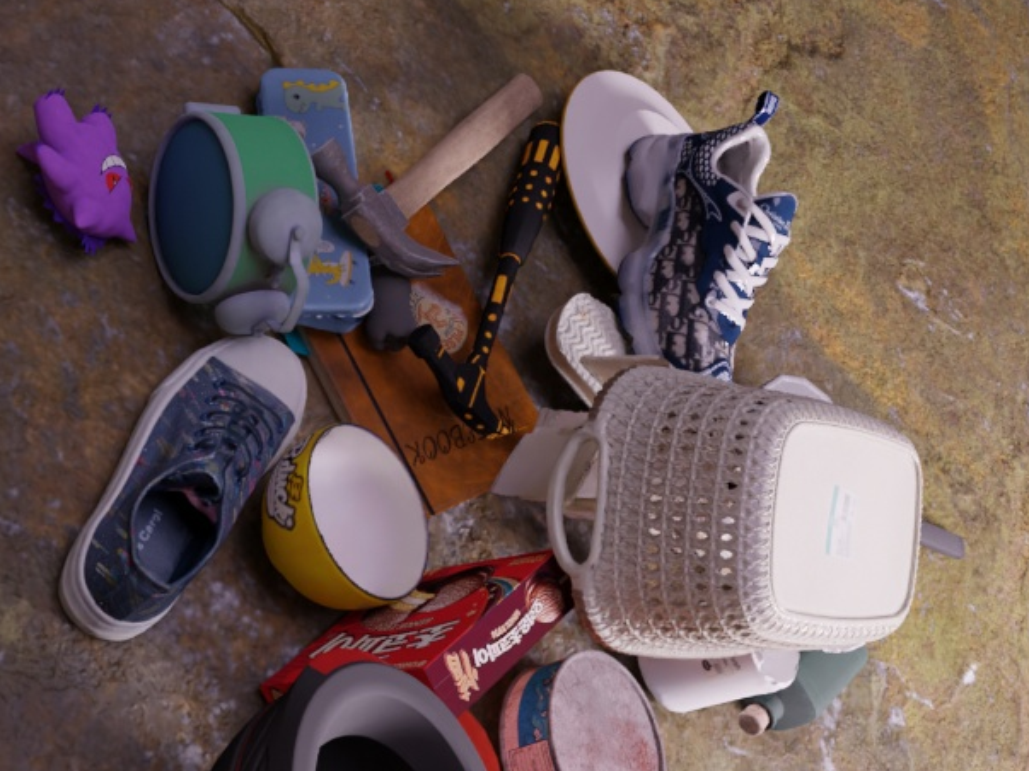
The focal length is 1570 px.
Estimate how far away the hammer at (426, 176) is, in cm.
117.8
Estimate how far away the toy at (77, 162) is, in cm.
97.8
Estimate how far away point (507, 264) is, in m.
1.169
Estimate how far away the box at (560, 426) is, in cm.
108.5
